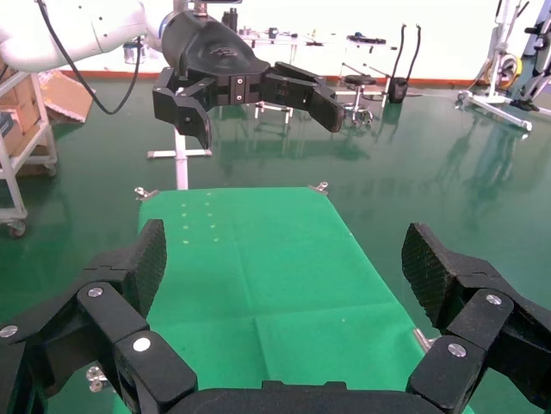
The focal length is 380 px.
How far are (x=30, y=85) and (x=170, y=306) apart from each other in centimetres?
191.8

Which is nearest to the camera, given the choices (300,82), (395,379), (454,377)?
(454,377)

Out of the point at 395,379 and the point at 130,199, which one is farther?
the point at 130,199

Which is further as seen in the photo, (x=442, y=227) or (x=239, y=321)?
(x=442, y=227)

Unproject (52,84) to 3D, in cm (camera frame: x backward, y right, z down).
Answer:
(-292.0, -178.0, -97.1)

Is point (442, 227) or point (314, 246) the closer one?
point (314, 246)

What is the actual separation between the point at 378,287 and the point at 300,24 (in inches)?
153.02

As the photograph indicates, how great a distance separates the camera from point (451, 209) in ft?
8.627

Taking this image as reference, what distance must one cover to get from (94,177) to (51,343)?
2.663 metres

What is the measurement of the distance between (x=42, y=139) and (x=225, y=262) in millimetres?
1931

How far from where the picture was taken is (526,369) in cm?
9.6

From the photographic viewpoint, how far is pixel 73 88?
311.9 centimetres

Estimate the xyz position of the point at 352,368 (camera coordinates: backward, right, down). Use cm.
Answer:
(-70.5, 14.4, 30.3)

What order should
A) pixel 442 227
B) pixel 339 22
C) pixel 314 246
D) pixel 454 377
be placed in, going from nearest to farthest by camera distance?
1. pixel 454 377
2. pixel 314 246
3. pixel 442 227
4. pixel 339 22

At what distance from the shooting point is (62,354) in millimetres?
91

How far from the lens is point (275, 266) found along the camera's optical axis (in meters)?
0.949

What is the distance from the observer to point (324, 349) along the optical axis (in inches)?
29.19

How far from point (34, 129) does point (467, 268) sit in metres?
2.385

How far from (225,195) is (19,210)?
1259 mm

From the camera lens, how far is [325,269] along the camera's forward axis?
945 mm

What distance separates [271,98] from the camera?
347mm

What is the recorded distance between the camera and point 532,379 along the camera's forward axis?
0.315ft

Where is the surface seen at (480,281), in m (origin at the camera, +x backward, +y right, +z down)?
(-0.111, 0.060, 0.022)
